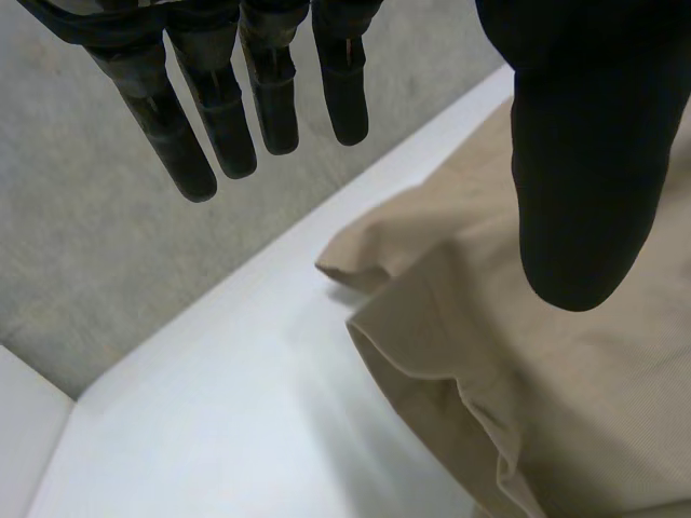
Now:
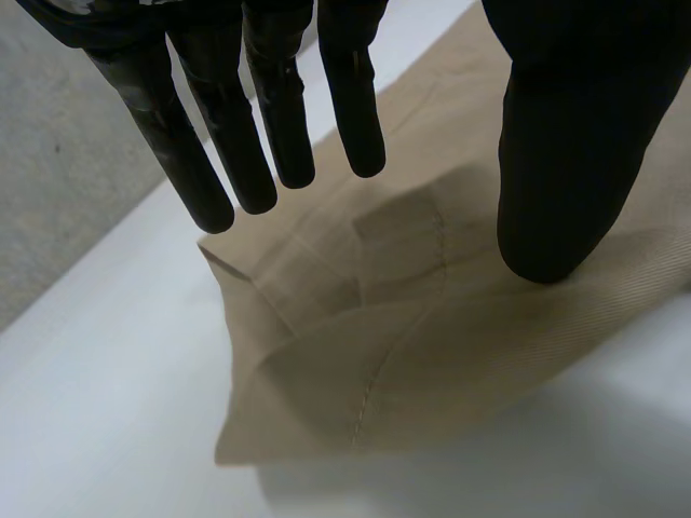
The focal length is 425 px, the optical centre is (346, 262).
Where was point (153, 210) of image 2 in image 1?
[265, 264]
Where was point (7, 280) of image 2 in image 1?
[165, 297]
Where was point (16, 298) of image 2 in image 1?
[168, 310]
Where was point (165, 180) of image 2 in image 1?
[276, 241]
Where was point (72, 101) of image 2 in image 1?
[225, 185]
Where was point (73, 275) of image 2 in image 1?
[207, 301]
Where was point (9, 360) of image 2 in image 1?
[164, 352]
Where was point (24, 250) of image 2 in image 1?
[179, 279]
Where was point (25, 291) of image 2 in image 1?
[174, 307]
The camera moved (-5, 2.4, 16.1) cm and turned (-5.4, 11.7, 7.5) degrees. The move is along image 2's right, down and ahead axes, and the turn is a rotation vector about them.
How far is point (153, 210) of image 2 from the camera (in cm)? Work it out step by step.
Match in image 1: (265, 264)
Lens distortion: small
Corrected for the turn = (265, 264) rotated by (5.4, -11.7, -7.5) degrees = (168, 240)
Parallax in y = 240 - 210 = 30 px
Pixels from centre = 240 - 262 = -22 px
Depth = (focal length * move down - pixels from centre * move ahead) / parallax = (425 * 2.4 - (-22) * 16.1) / 30 = (1020 - (-354.2)) / 30 = 1374.2 / 30 = 45.8 cm
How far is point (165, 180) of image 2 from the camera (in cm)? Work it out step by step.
Match in image 1: (276, 241)
Lens distortion: small
Corrected for the turn = (276, 241) rotated by (5.4, -11.7, -7.5) degrees = (176, 214)
Parallax in y = 214 - 180 = 34 px
Pixels from centre = 214 - 262 = -48 px
Depth = (focal length * move down - pixels from centre * move ahead) / parallax = (425 * 2.4 - (-48) * 16.1) / 34 = (1020 - (-772.8)) / 34 = 1792.8 / 34 = 52.7 cm
